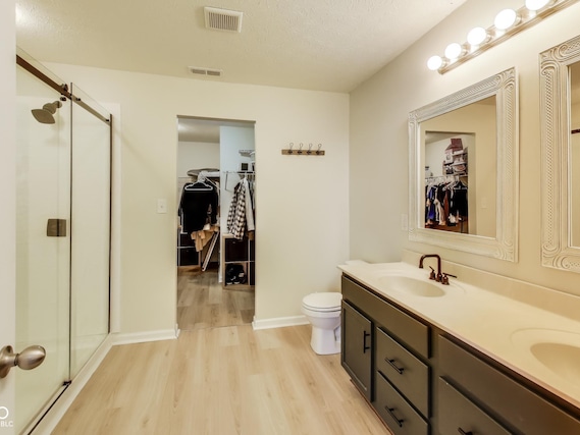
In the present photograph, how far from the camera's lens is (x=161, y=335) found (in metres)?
2.62

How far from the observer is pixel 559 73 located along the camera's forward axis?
1.18m

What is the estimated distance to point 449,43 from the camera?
5.75 ft

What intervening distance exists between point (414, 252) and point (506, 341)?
114 centimetres

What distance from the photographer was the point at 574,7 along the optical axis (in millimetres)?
1138

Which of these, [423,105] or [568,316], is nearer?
[568,316]

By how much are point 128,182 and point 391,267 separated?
2.30 meters

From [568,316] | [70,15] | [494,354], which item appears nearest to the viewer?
[494,354]

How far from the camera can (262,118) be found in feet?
9.18

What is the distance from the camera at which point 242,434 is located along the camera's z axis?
1.54m

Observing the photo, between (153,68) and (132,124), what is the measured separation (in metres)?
0.51

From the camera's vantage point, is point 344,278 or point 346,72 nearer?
point 344,278

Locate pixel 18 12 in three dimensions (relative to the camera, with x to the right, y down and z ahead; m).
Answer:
(-1.63, -1.23, 1.73)

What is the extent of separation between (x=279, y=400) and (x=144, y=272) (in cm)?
163

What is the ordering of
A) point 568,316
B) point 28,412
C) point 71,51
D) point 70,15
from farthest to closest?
1. point 71,51
2. point 70,15
3. point 28,412
4. point 568,316

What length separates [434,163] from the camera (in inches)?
73.8

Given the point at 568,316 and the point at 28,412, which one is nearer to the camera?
the point at 568,316

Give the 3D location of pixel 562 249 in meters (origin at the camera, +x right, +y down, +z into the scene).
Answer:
(1.13, 0.13, 1.18)

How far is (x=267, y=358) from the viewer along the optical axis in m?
2.30

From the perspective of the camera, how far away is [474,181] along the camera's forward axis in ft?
5.27

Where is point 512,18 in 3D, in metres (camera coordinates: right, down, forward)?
(1.02, -0.91, 1.30)

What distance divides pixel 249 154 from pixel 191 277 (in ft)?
7.45

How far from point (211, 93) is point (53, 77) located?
123 centimetres
